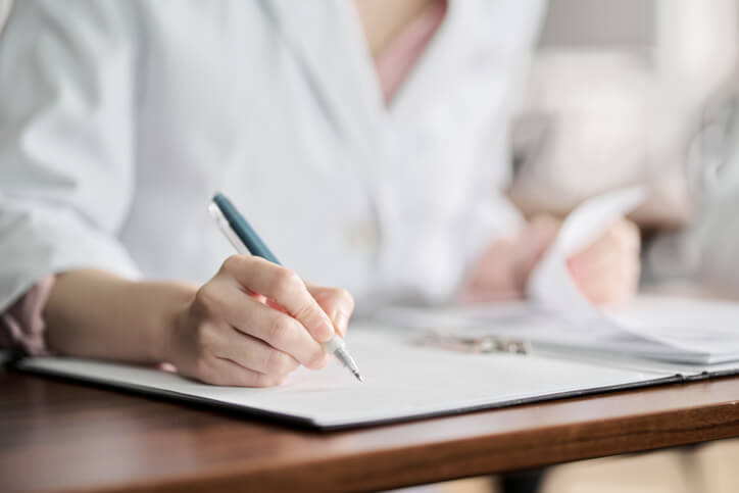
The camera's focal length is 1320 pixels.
1. The metal clip on clipboard at pixel (478, 343) is how far from the pen at pixel (261, 250) (millimetres)?
approximately 150 mm
